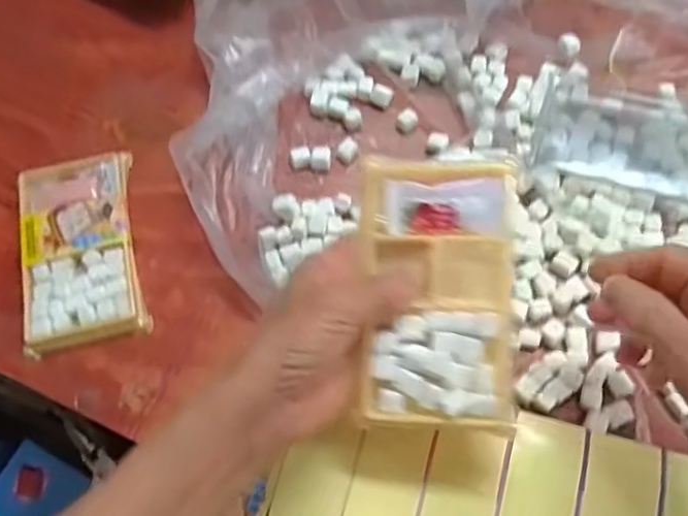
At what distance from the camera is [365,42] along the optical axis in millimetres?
488

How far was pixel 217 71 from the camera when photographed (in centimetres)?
46.2

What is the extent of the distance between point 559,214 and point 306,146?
177 millimetres

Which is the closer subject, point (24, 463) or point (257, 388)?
point (257, 388)

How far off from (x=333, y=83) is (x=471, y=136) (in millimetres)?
112

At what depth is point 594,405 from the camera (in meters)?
0.371

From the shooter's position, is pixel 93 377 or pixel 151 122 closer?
pixel 93 377

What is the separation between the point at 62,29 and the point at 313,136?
0.773ft

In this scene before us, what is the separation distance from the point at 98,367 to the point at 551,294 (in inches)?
11.12

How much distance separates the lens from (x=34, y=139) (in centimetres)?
47.7

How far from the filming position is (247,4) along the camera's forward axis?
0.474 meters

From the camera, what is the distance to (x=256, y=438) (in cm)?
29.1

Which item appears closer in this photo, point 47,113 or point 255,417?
point 255,417

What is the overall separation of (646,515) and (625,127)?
25.7 centimetres

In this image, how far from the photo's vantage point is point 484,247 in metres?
0.319

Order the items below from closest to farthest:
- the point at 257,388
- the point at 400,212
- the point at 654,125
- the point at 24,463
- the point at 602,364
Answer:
the point at 257,388, the point at 400,212, the point at 602,364, the point at 654,125, the point at 24,463

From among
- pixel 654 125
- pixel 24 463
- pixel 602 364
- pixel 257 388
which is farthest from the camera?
pixel 24 463

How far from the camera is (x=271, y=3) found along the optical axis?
1.558 feet

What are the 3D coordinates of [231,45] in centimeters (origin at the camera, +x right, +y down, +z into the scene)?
(-8.0, -15.1, 46.6)

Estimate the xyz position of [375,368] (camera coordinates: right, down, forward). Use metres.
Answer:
(0.016, 0.056, 0.328)

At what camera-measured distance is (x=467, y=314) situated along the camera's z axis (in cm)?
32.2

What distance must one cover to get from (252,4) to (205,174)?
0.439ft

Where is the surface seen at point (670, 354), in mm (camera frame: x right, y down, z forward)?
(133, 39, 264)
